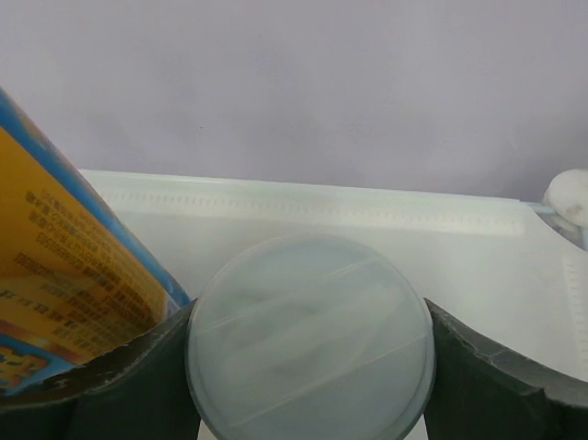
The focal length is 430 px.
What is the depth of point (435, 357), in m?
0.115
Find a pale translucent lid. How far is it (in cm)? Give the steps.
Pixel: (311, 352)
Edge pixels: (188, 346), (433, 361)
Size in the image = sqrt((433 - 188)**2 + (361 - 346)**2) = 245 px
Actual size ~ 6.6 cm
Distance = focal length * actual size / size in the image = 430 * 6.6 / 245 = 11.6 cm
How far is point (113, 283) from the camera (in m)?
0.114
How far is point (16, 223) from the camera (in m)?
0.082
